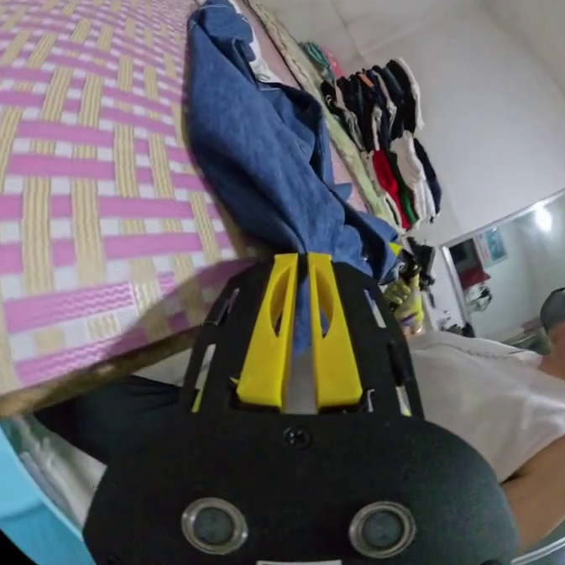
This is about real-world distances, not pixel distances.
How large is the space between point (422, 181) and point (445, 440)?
0.944 metres

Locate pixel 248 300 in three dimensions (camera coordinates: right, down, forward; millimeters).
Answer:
(-14, 7, 95)

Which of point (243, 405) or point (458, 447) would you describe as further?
point (243, 405)

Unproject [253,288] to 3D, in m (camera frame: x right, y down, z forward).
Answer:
(-0.012, 0.003, 0.101)

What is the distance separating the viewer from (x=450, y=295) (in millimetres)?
1802

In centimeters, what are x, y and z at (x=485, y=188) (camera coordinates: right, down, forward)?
(171.4, -76.4, 143.3)

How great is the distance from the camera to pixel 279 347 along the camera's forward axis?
0.078 metres

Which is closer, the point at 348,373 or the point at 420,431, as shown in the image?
the point at 420,431

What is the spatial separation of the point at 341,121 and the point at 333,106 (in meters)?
0.083

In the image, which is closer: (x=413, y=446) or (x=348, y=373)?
(x=413, y=446)

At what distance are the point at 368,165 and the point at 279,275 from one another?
93.6 cm

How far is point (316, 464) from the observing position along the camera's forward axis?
45 mm

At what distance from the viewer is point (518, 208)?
1.324m

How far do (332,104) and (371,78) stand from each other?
25.6 centimetres

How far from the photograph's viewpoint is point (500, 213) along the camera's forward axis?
1.426m

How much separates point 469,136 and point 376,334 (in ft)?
7.724

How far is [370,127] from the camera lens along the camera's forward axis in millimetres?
922

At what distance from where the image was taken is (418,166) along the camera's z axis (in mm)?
714

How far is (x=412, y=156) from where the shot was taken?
28.51 inches

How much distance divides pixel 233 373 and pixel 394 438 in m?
0.049

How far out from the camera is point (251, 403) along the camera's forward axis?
6.6cm
